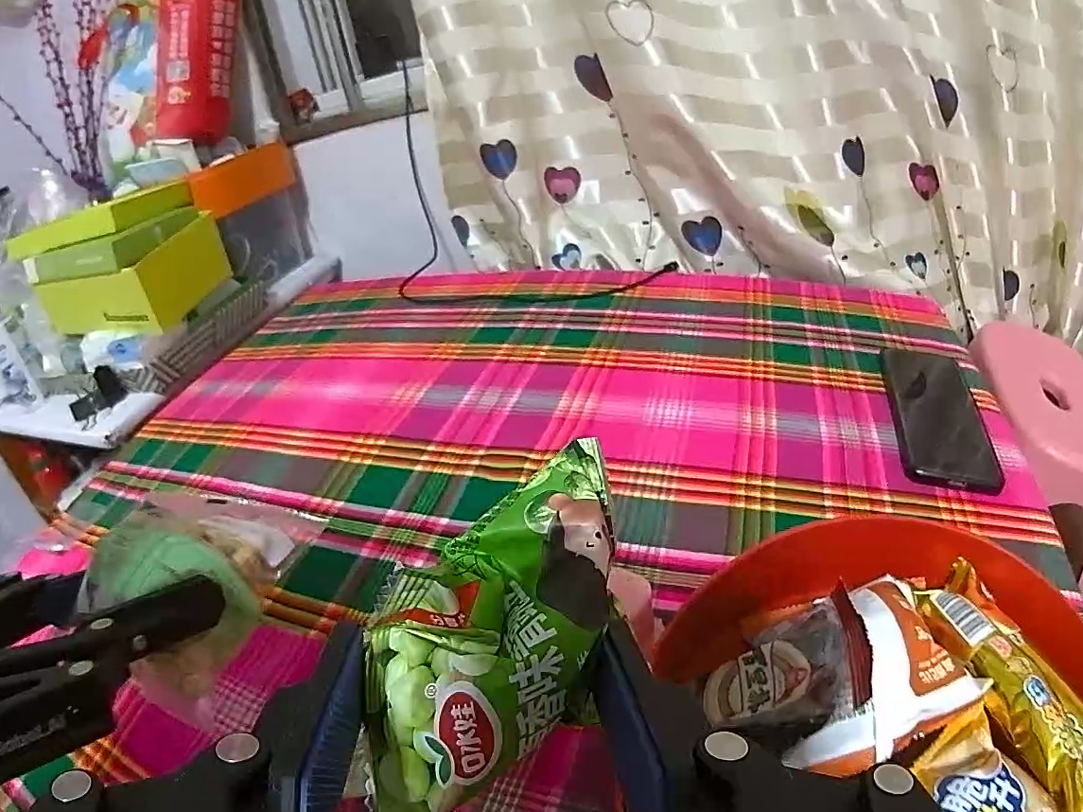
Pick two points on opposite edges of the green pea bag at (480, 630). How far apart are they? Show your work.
True size ≈ 4.0 cm
Edges: (433, 567), (551, 725)
Apparent size = √((551 − 433)² + (725 − 567)²) = 197 px
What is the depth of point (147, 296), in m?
0.563
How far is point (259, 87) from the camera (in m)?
0.720
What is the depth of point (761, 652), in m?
0.182
